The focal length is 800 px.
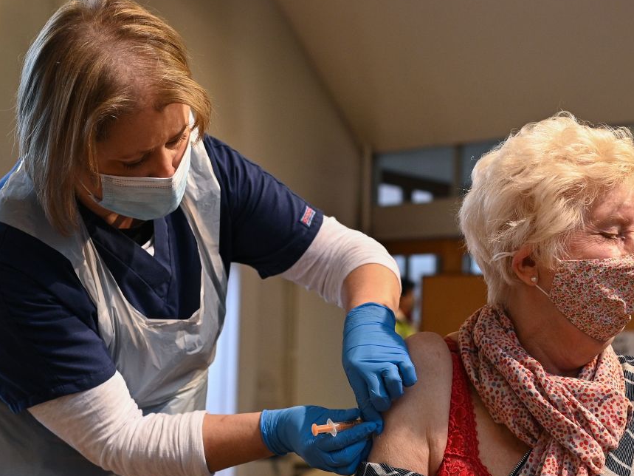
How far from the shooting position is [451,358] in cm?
133

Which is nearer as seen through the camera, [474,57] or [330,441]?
[330,441]

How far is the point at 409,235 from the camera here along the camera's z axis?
585cm

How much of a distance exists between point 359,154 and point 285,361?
1.65m

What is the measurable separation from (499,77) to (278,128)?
4.94 feet

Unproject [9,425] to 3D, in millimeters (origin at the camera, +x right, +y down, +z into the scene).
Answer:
(-558, 340, 1446)

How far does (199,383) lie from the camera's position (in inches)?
62.8

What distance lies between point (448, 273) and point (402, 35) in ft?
4.90

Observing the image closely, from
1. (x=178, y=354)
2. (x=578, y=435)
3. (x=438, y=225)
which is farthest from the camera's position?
(x=438, y=225)

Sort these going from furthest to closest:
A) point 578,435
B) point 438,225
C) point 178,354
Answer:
point 438,225
point 178,354
point 578,435

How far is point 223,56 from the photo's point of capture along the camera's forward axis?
4.92m

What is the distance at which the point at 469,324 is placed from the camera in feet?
4.60

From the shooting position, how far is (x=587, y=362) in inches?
50.8

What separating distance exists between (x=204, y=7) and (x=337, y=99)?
3.61 feet

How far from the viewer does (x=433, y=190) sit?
5.96 m

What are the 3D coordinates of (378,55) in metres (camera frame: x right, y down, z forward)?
(0.37, -1.10, 4.83)

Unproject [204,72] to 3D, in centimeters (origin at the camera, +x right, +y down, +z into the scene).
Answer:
(-66, -98, 472)

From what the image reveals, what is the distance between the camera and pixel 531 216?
1283mm

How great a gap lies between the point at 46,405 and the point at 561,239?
87 centimetres

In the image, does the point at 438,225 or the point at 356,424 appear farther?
the point at 438,225

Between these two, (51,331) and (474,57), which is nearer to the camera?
(51,331)

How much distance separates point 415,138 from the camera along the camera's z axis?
5.47 m

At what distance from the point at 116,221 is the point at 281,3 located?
3.68 m
